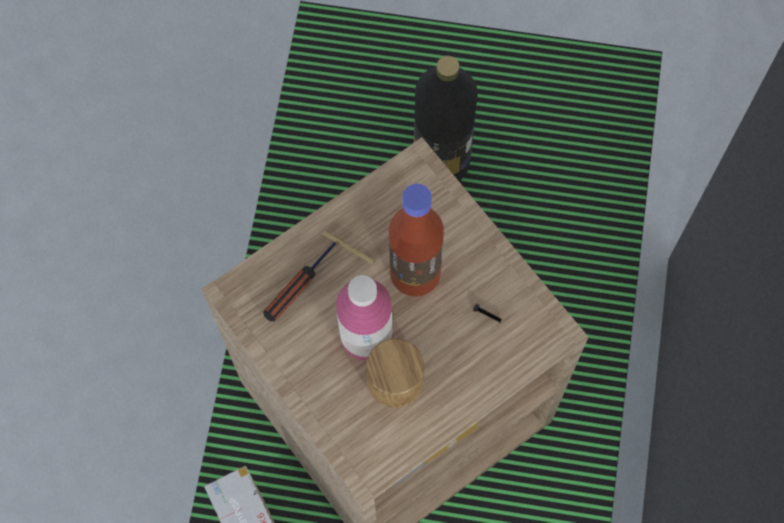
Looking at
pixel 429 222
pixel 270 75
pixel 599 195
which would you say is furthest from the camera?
pixel 270 75

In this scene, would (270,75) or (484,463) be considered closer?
(484,463)

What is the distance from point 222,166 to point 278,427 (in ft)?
4.32

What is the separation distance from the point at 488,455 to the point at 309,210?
0.47m

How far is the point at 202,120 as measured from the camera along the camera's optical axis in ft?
10.45

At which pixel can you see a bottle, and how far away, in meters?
(447, 113), 1.893 meters

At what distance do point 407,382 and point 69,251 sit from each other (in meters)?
1.74

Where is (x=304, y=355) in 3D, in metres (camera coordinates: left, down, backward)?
(0.102, 0.109, -1.585)

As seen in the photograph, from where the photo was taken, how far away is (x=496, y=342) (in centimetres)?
158.8

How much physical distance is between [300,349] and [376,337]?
0.394ft

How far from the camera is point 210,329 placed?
3.01 m

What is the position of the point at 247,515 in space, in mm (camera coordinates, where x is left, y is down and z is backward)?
(184, 322, -1737)

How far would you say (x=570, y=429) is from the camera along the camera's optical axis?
6.522ft

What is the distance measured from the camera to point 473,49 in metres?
2.20

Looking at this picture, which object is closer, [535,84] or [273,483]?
[273,483]

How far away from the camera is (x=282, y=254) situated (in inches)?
64.09

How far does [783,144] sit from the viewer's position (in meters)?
2.01

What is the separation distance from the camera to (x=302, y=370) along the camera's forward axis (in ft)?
5.18
